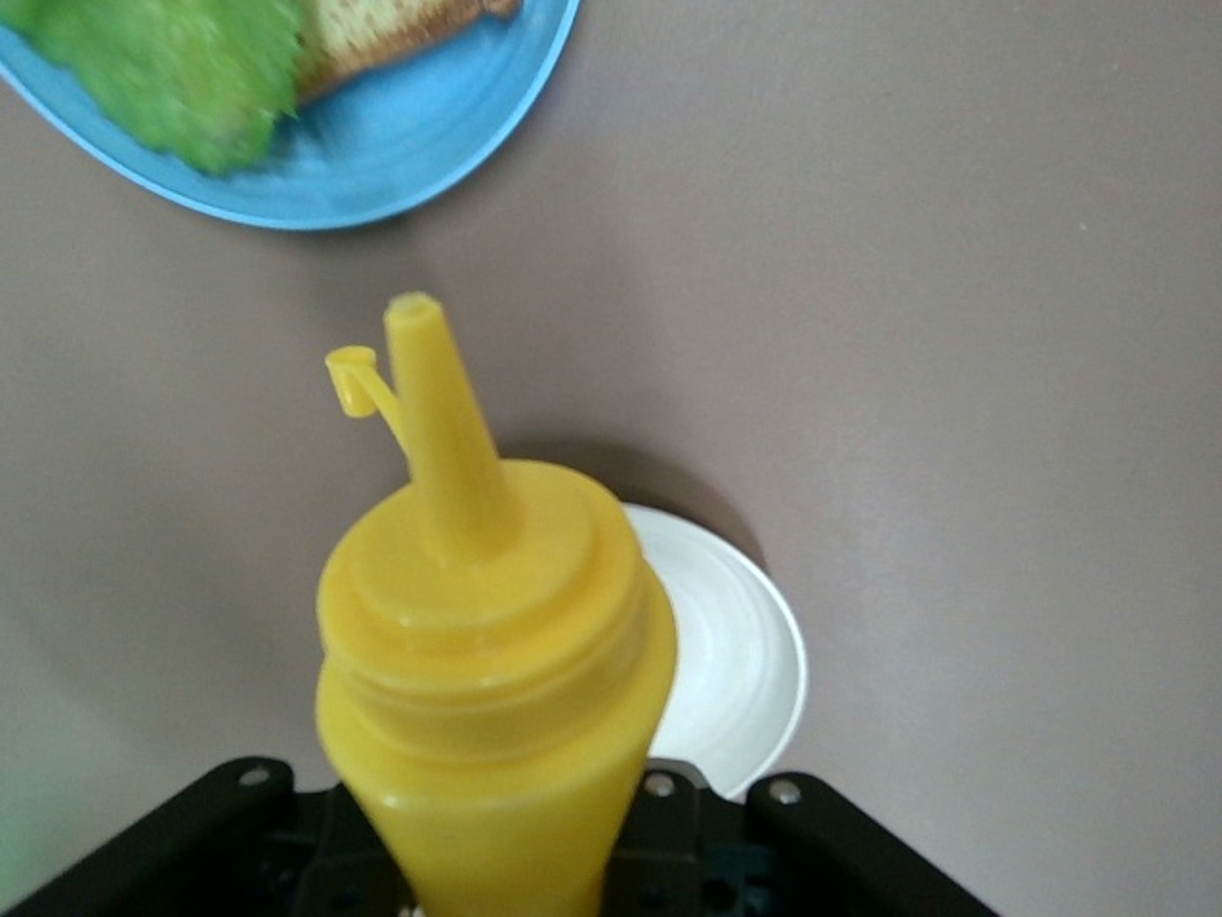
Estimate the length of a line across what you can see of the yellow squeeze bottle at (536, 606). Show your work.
Actual size ~ 4.6 cm
Endpoints: (317, 602), (670, 609)
Size in pixels = sqrt((670 - 317)**2 + (609 - 602)**2) = 353 px
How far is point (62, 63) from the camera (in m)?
0.216
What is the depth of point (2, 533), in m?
0.318
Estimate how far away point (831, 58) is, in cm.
24.1
